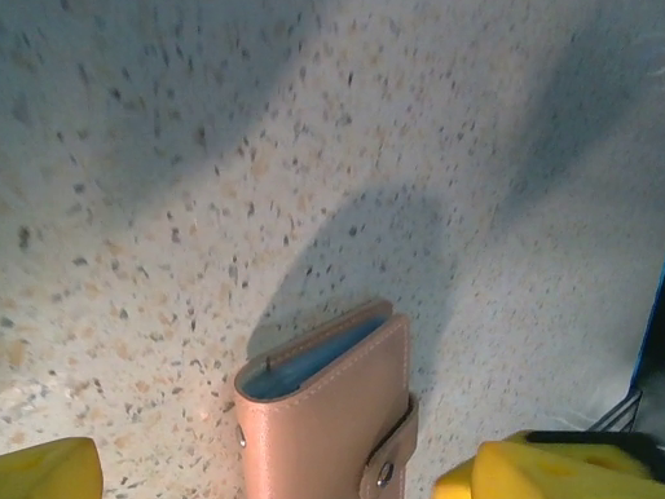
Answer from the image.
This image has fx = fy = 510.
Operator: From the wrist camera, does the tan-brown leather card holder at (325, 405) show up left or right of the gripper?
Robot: right
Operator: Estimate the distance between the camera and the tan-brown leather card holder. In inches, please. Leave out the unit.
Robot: 5.8
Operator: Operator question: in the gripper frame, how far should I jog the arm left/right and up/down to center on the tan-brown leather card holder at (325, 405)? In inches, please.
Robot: right by 0.5 and down by 1.0
